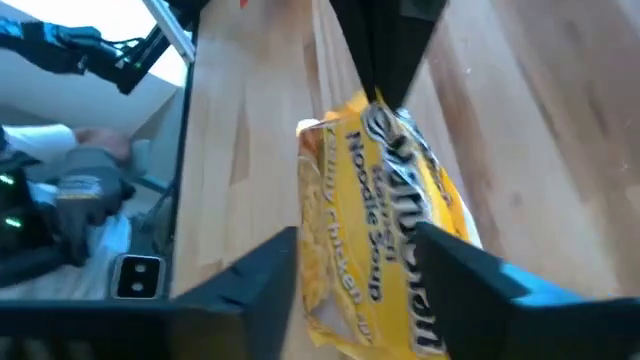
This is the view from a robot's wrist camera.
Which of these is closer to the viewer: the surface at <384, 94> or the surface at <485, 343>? That's the surface at <485, 343>.
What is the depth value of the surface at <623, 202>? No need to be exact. The surface at <623, 202> sits about 13 centimetres away.
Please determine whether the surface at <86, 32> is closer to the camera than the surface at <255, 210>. No.
